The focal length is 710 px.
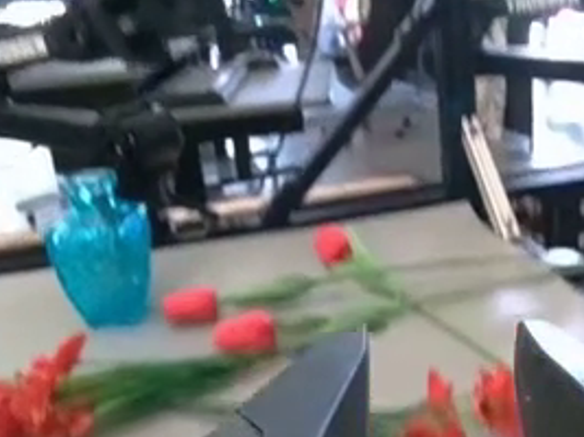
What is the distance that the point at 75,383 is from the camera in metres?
0.470

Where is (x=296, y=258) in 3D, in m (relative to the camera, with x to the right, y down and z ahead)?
(0.006, 0.040, 0.701)

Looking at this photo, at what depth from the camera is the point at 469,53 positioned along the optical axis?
778 millimetres

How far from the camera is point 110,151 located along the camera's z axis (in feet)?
2.406

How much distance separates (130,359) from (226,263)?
17.6cm

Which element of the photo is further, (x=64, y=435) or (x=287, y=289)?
(x=287, y=289)

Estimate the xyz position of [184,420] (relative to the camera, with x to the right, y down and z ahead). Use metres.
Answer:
(-0.069, 0.134, 0.474)

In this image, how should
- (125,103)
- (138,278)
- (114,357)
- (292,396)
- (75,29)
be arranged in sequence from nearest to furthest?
(292,396) → (114,357) → (138,278) → (75,29) → (125,103)

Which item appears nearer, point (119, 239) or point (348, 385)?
point (348, 385)

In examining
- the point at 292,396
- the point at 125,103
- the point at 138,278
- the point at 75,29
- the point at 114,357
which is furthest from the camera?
the point at 125,103

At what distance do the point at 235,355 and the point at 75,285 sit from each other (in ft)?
0.544

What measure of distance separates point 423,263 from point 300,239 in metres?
0.144

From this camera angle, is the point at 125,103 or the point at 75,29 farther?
the point at 125,103

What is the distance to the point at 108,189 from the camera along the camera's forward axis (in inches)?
24.19

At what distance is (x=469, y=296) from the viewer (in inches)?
23.32

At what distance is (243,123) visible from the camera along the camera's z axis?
4.108ft

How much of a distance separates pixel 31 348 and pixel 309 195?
37.0 cm

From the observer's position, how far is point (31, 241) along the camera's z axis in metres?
0.817

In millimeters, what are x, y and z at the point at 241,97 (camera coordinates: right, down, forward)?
(-89, -224, 1346)

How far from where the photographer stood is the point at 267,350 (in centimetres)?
53.7

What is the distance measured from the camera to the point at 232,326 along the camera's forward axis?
553mm

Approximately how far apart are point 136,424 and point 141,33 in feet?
1.020

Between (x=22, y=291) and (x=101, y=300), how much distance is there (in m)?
0.130
